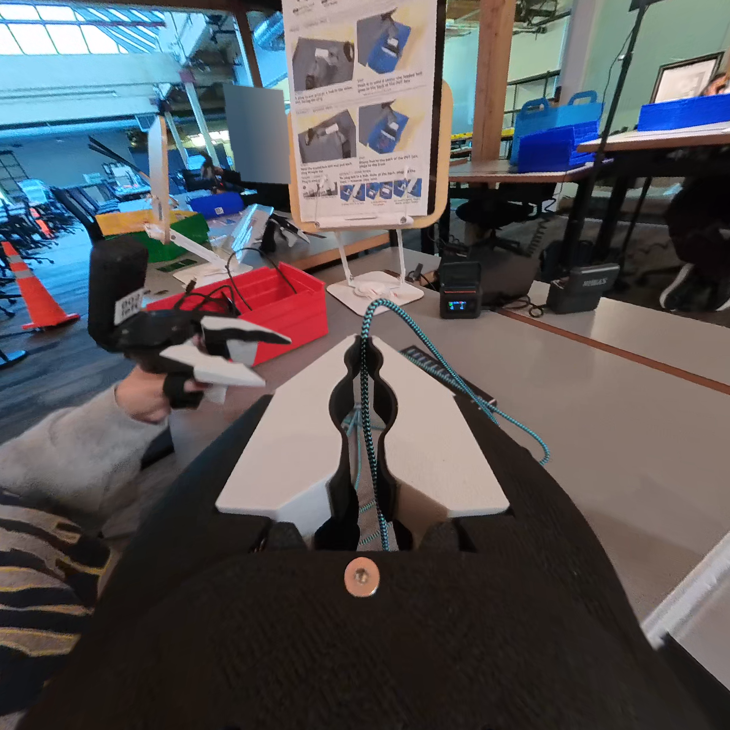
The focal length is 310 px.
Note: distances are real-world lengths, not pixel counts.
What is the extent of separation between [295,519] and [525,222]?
3.806m

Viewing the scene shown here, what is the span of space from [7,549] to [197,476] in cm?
28.8

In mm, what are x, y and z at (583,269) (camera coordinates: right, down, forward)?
(352, -154, 494)

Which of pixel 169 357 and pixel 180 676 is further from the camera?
pixel 169 357

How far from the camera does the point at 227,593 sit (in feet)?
0.158

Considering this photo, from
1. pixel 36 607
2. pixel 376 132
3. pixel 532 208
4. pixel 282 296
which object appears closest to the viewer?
pixel 36 607

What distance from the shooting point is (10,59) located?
4129 millimetres

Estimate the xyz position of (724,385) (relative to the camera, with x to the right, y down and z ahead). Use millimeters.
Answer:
(447, 25, 381)

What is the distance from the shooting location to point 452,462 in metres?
0.074

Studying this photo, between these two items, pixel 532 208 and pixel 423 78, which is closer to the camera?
pixel 423 78

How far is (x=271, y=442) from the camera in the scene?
3.15 inches

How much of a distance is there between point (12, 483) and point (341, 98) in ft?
2.412

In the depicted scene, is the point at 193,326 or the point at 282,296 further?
the point at 282,296

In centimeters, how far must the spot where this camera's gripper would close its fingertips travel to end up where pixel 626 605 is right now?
12.4

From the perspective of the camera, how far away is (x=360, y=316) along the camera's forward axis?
654 millimetres

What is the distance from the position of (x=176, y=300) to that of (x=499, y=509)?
0.695 metres

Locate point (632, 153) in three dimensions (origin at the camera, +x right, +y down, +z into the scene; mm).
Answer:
(1120, -886, 1285)

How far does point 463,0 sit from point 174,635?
6486mm

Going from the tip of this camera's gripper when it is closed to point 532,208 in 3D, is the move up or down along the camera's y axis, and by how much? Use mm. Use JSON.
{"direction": "up", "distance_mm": 1170}

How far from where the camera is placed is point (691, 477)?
29.4 cm

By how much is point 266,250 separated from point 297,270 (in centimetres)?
40.1

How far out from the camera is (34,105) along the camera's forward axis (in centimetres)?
439.2

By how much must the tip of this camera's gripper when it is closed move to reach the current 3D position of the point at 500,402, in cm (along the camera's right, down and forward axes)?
(17.9, 6.3, 25.2)

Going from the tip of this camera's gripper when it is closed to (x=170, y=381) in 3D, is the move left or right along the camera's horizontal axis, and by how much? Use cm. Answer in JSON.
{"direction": "left", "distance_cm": 18.6}

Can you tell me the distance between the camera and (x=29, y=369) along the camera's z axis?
7.274 ft

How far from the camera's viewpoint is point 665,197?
2887 mm

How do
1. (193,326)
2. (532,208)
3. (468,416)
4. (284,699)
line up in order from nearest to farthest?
(284,699)
(468,416)
(193,326)
(532,208)
